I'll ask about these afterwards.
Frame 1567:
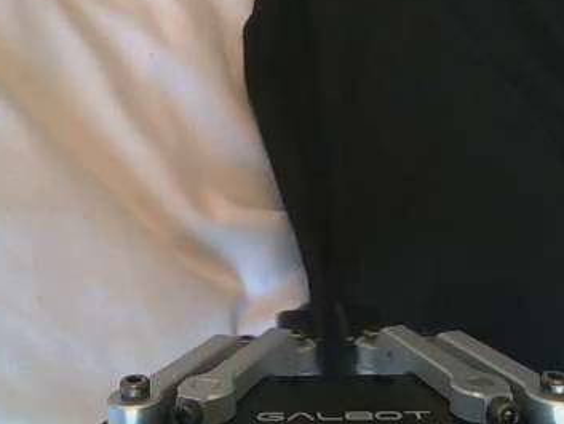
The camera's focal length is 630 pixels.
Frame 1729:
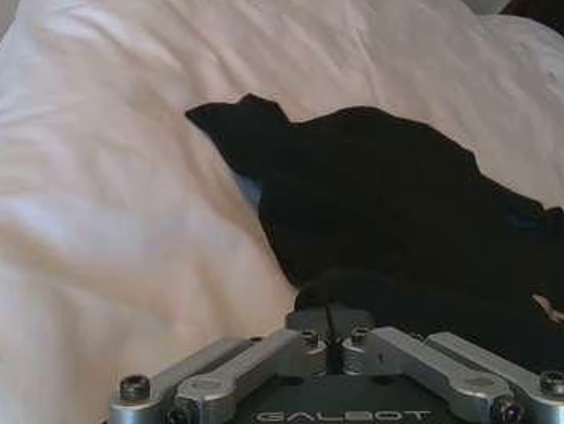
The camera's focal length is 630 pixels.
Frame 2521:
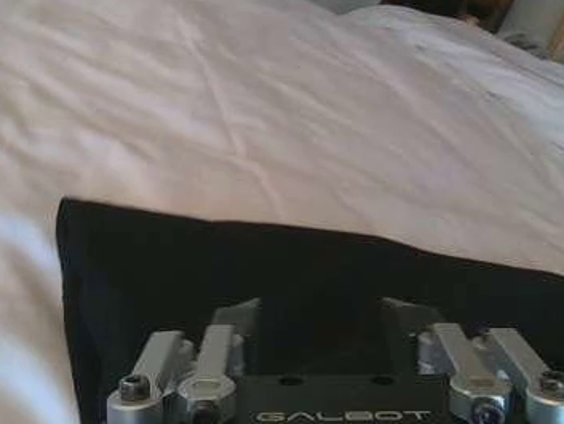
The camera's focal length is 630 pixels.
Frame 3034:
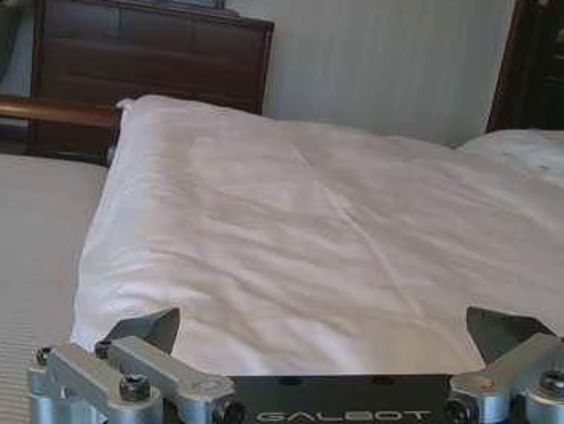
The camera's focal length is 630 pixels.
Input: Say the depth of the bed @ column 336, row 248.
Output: About 78.7 cm.
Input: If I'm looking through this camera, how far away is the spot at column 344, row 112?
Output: It's 384.1 cm away.
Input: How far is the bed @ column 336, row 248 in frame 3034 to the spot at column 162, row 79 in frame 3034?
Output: It comes to 251.6 cm.
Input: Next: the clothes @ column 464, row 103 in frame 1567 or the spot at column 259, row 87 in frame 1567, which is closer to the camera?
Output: The spot at column 259, row 87 in frame 1567 is closer.
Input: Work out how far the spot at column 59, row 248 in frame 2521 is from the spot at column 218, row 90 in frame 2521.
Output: The distance is about 36.2 cm.
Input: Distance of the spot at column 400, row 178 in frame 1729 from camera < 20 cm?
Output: No
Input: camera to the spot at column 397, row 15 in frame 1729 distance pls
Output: The depth is 99.9 cm.
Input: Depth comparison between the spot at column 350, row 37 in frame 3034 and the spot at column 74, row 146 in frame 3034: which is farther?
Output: It would be the spot at column 350, row 37 in frame 3034.
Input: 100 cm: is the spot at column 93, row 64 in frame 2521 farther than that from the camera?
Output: No
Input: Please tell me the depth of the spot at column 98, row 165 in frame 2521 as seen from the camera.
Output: Roughly 45.6 cm.
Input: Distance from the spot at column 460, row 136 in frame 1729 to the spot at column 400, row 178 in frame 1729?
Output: It comes to 25.7 cm.
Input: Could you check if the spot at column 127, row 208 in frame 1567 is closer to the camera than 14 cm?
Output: No
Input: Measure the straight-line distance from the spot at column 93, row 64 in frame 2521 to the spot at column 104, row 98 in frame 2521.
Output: It's about 7.7 cm.
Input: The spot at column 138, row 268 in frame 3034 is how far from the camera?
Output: Depth: 68.0 cm.
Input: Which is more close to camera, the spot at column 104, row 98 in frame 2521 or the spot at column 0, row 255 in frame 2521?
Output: The spot at column 0, row 255 in frame 2521 is in front.
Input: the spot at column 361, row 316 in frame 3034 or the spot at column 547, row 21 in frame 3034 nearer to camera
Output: The spot at column 361, row 316 in frame 3034 is nearer.
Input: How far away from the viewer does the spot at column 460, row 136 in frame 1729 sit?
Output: Maybe 76.0 cm.
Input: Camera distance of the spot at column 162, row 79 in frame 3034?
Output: The camera is 311.0 cm from the spot at column 162, row 79 in frame 3034.
